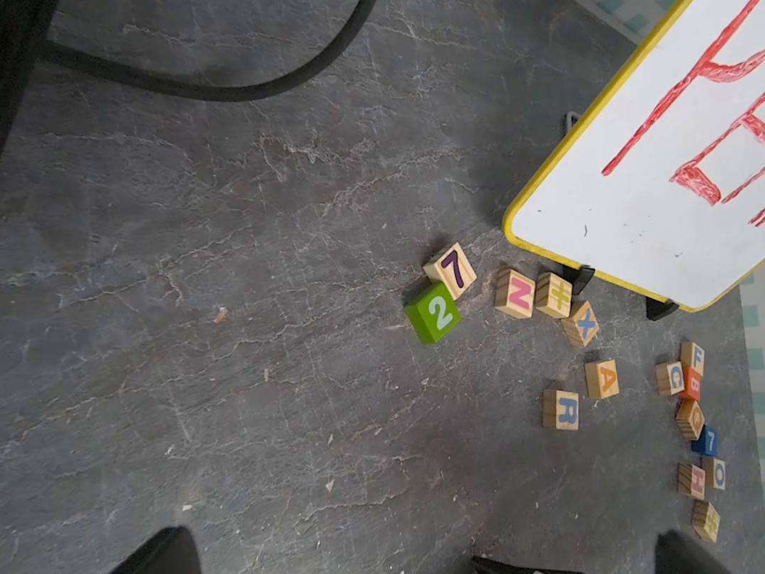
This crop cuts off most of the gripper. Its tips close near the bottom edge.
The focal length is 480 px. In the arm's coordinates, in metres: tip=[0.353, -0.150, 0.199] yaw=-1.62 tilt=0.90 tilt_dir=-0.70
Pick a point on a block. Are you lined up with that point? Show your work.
Block: pixel (600, 380)
Spot straight below the gripper: (195, 460)
Error right in the image ~ 0.335 m
Error up in the image ~ 0.042 m
Image right, in the arm's axes = (cos(yaw), sin(yaw)) = (cos(-1.62), sin(-1.62)) = (-0.049, -0.999)
Image up, in the arm's axes = (-sin(yaw), cos(yaw)) = (0.999, -0.049)
Move = error right * image right + error up * image up = 0.335 * (-0.049, -0.999) + 0.042 * (0.999, -0.049) = (0.026, -0.337) m
New position = tip + move = (0.353, -0.150) + (0.026, -0.337) = (0.379, -0.487) m
Distance to move = sqrt(0.026**2 + (-0.337)**2) = 0.338 m
Lined up (within 0.02 m)? 0.338 >= 0.02, so no
